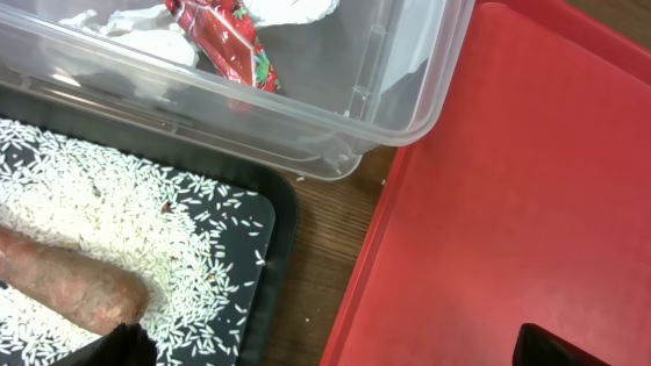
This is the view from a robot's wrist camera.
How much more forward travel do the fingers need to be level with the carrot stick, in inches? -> 3.1 in
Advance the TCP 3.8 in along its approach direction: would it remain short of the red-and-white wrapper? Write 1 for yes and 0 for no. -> 1
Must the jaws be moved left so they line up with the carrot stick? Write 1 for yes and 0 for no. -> 1
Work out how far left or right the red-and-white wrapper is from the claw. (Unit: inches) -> 2.4 in to the left
